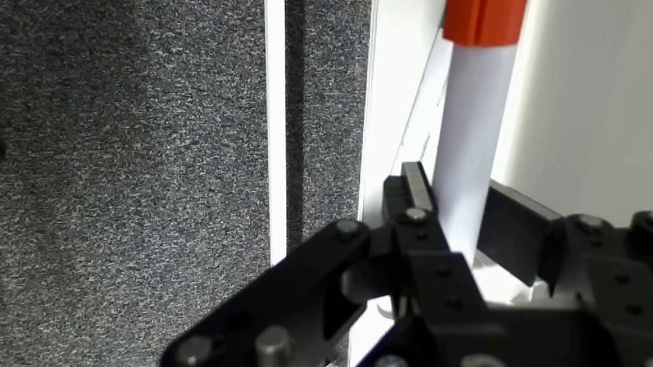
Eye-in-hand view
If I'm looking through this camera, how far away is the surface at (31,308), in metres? Around 0.884 metres
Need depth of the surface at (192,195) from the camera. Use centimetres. Around 93.8 centimetres
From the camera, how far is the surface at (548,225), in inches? Around 5.1 inches
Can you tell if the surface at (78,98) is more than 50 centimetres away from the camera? Yep
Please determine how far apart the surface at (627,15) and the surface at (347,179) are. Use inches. Around 27.6 inches
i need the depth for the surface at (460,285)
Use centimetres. Around 9.2 centimetres
